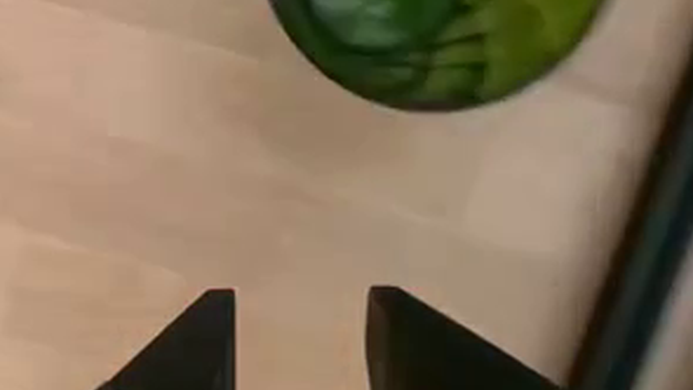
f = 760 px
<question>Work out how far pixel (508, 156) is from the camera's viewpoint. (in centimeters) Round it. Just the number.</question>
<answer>31</answer>
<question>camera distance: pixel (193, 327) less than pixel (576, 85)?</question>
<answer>Yes.</answer>
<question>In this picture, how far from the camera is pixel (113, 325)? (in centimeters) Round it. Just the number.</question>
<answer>31</answer>
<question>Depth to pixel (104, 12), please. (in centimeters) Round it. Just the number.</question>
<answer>29</answer>
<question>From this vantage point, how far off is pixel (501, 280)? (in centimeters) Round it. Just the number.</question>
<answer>32</answer>
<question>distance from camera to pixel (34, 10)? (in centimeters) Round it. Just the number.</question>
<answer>28</answer>
